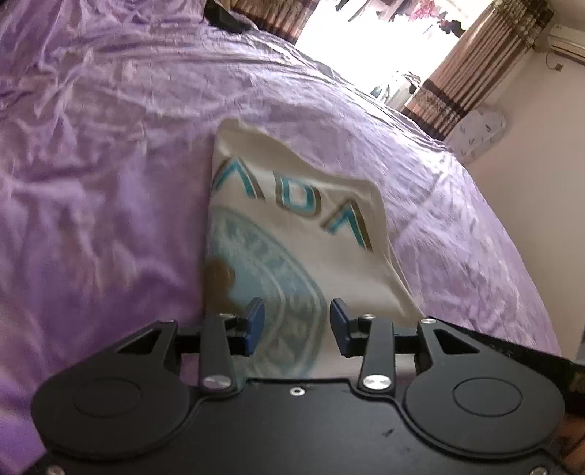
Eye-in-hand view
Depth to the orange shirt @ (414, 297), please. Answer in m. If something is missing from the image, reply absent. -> absent
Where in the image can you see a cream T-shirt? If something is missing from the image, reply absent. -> (304, 234)
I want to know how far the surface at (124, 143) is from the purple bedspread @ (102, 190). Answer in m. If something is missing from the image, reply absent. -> I'd say 0.08 m.
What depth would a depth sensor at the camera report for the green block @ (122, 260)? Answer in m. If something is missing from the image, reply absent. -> absent
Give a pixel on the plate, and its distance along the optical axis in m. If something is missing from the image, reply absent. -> absent
